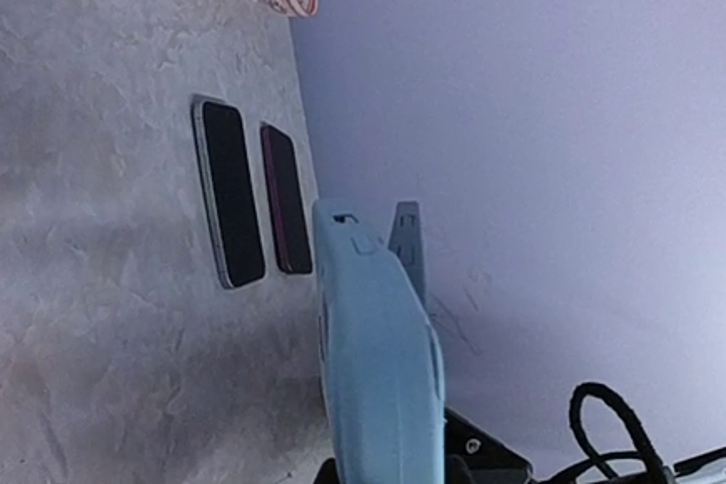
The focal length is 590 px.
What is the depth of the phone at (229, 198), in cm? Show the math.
True span ≈ 14.6 cm
Edge pixels: (214, 101), (243, 284)
Apparent span = √((243 − 214)² + (284 − 101)²) = 185 px
Distance = focal length × true span ÷ apparent span = 590 × 14.6 ÷ 185 = 46.6 cm
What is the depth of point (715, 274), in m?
0.683
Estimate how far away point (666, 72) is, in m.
0.702
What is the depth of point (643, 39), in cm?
70.9
